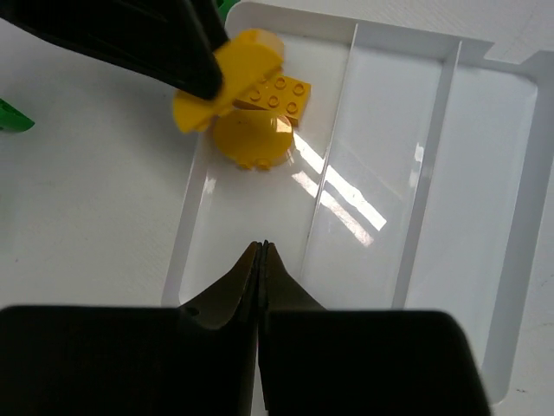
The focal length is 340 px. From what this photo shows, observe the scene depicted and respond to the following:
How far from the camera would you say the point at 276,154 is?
265 mm

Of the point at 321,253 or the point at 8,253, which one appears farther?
the point at 8,253

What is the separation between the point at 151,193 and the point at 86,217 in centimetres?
6.6

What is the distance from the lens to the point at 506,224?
0.276 metres

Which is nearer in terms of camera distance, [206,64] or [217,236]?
[206,64]

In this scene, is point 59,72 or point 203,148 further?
point 59,72

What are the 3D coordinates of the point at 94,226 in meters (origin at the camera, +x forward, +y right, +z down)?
(0.310, -0.168, 0.012)

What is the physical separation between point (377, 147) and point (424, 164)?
0.041m

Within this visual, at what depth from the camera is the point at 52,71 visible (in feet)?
1.059

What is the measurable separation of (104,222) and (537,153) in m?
0.379

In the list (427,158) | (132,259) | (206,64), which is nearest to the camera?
(206,64)

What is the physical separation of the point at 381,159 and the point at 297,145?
0.073m

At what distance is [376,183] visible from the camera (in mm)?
287

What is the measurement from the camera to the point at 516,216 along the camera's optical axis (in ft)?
0.901

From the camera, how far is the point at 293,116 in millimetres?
277

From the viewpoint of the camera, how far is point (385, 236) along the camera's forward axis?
284mm

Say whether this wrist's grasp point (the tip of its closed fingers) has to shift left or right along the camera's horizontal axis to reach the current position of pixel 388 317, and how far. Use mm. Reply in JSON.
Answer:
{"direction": "right", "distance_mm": 17}

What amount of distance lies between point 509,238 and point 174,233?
283mm

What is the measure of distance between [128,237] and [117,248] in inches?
0.56

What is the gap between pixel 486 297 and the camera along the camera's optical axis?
274 mm

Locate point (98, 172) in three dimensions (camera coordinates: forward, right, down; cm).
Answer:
(31.3, -16.6, -3.8)

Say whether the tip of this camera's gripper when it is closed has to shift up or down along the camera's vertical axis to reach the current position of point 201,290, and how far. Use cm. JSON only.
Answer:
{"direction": "down", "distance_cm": 5.1}

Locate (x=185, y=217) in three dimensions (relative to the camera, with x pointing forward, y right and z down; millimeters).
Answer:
(289, -78, 3)

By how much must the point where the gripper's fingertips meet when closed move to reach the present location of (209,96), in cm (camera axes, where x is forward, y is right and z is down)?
(0.8, -2.5, -7.1)

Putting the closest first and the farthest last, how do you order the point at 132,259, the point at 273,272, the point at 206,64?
1. the point at 273,272
2. the point at 206,64
3. the point at 132,259

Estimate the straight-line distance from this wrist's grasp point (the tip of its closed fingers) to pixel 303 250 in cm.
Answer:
14.5

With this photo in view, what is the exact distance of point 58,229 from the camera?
313 millimetres
